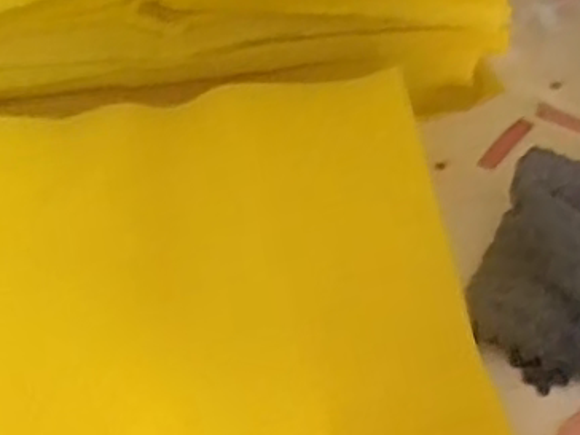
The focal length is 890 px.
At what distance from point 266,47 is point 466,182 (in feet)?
0.436

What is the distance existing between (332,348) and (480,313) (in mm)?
101

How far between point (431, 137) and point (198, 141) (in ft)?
0.523

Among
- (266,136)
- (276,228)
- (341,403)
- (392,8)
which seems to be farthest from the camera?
(392,8)

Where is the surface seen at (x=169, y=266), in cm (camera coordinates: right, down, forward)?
(-5.1, 2.1, 37.9)

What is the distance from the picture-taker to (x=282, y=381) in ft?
1.125

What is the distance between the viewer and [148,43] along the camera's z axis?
0.478 metres

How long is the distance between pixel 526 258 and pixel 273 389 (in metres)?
0.144

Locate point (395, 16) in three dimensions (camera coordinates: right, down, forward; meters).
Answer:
(0.056, -0.106, 0.474)

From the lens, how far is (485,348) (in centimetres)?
41.4

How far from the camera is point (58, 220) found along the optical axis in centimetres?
40.0

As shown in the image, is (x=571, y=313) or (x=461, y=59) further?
(x=461, y=59)

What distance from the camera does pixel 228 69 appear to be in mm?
502

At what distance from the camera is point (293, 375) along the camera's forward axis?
343 millimetres

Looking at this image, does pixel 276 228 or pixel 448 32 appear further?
pixel 448 32

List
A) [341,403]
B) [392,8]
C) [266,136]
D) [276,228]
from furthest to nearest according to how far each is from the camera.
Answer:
[392,8] > [266,136] > [276,228] > [341,403]

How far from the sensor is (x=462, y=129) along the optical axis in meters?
0.519

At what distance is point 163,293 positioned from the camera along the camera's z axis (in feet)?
1.223

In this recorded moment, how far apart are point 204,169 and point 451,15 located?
6.40 inches

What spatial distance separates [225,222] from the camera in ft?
1.277

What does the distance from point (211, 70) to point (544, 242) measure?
209 mm

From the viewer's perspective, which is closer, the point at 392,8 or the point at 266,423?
the point at 266,423

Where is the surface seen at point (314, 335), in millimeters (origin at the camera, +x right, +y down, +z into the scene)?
(10, 47, 352)
